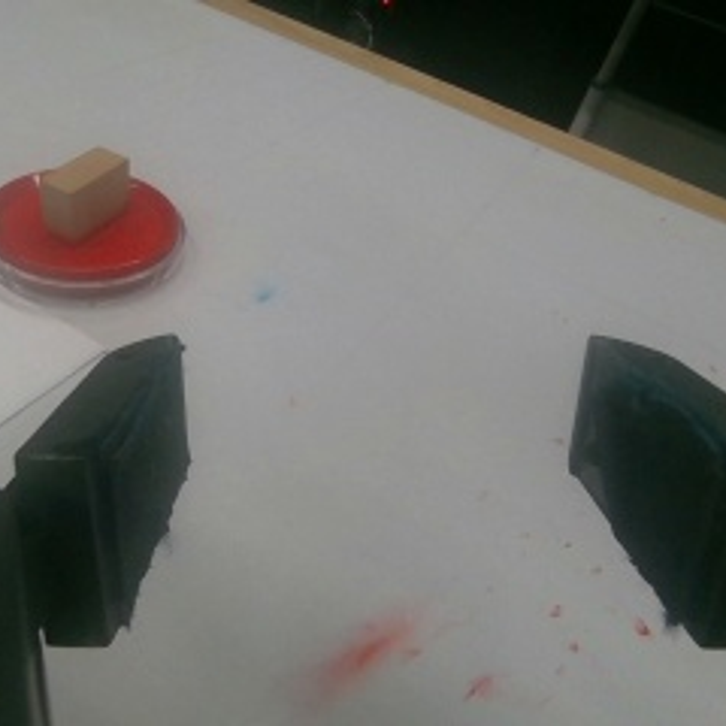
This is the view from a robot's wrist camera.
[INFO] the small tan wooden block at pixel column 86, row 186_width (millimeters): 25
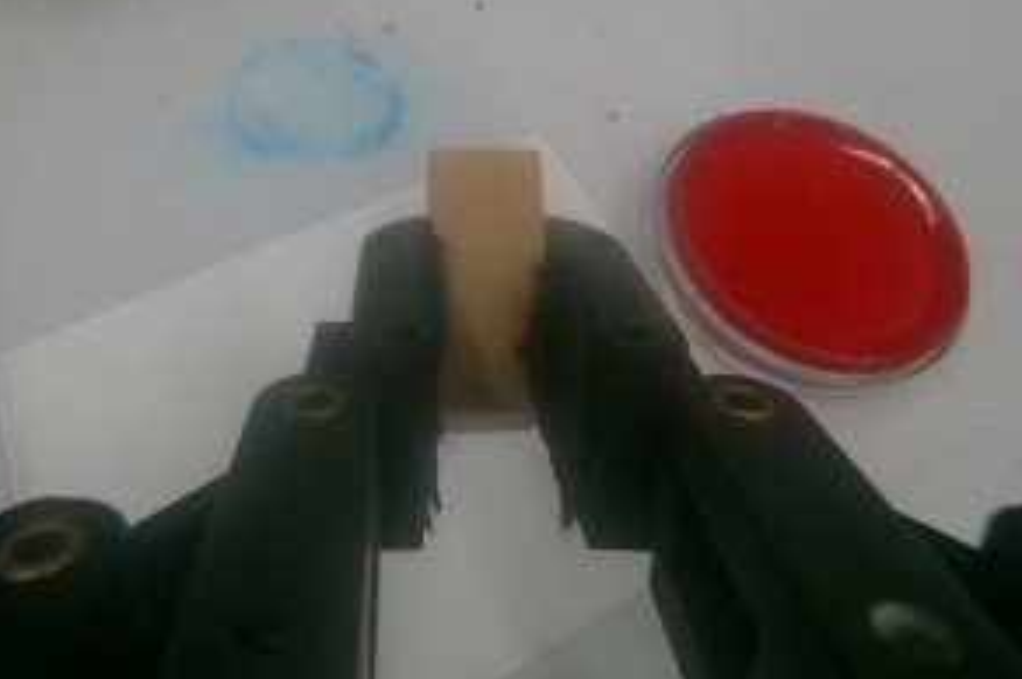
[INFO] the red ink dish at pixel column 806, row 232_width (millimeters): 78
